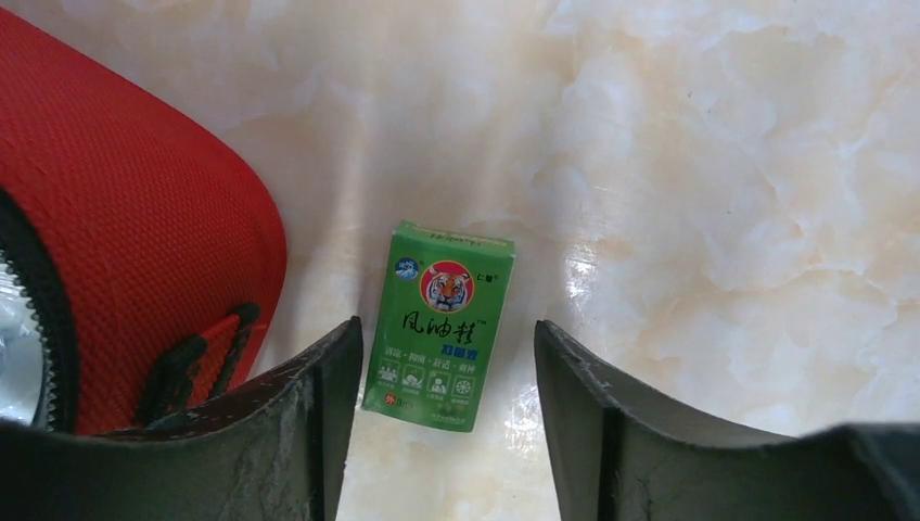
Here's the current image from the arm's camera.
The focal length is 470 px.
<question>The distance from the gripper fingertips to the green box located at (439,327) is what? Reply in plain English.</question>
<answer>The gap from the gripper tips to the green box located at (439,327) is around 1.4cm.</answer>
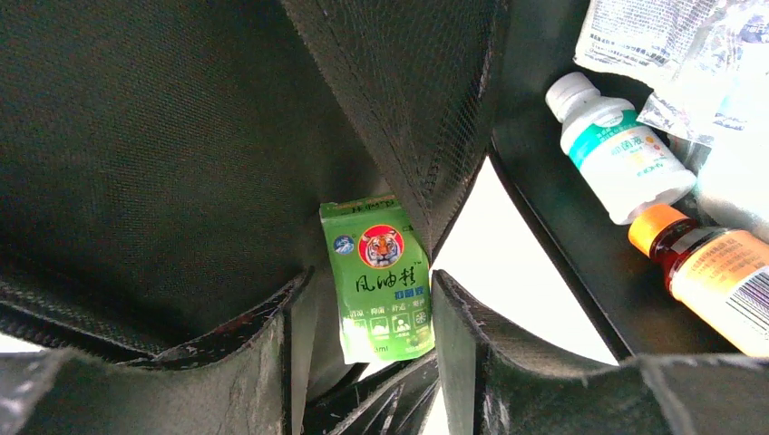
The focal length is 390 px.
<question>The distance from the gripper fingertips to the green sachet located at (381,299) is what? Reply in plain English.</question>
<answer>The gap from the gripper tips to the green sachet located at (381,299) is around 1.7cm.</answer>
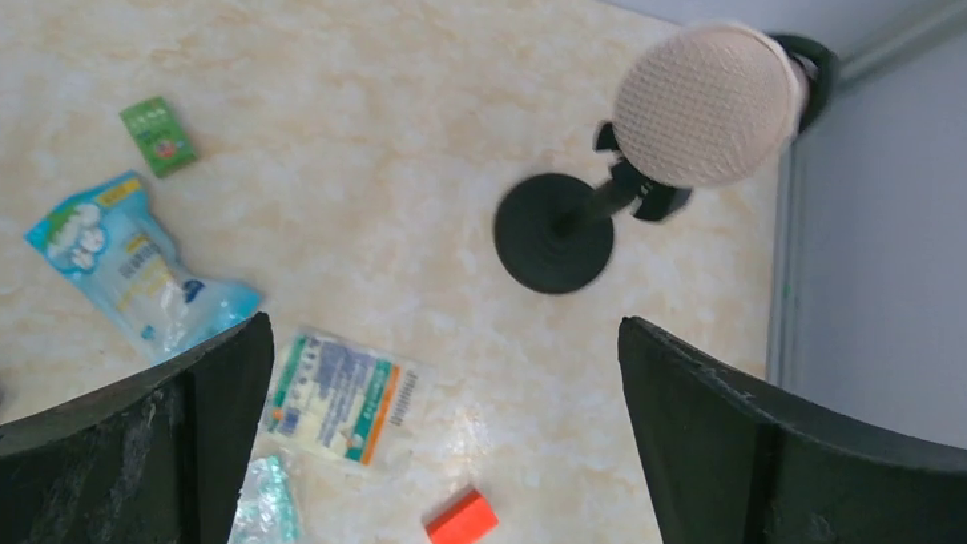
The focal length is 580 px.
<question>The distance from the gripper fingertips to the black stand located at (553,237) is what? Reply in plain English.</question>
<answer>The gap from the gripper tips to the black stand located at (553,237) is around 36.8cm.</answer>
